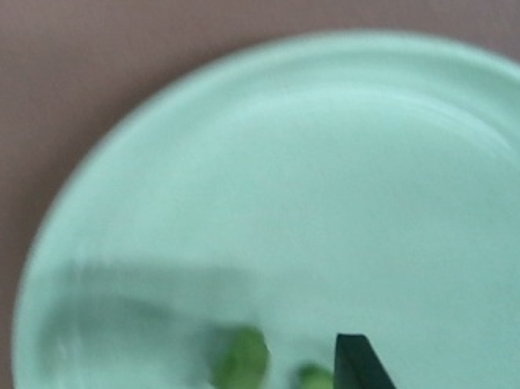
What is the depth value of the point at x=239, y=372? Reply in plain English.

Depth: 19.4 cm.

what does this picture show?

a pale green plate on a brownish surface, with a couple of small green things and a dark gripper tip at the bottom edge.

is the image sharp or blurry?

pretty blurry

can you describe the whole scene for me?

a round, mint-coloured plate fills most of the view, sitting on a plain brownish surface. two green objects are partly visible on it at the bottom, next to a black piece that looks like a gripper finger. a soft shadow falls across the lower left of the plate.

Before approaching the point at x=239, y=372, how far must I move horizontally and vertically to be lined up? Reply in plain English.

Approximately 2.5 cm right and 1.5 cm down.

